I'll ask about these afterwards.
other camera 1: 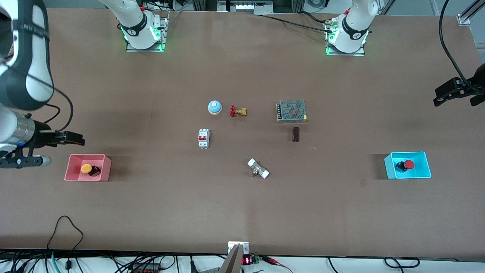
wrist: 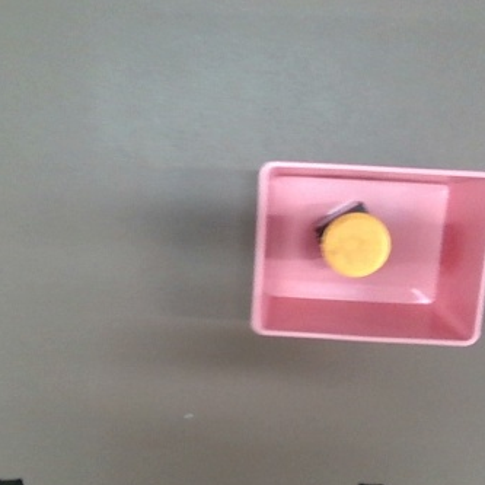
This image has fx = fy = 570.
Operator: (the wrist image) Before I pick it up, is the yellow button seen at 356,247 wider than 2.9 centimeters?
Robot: Yep
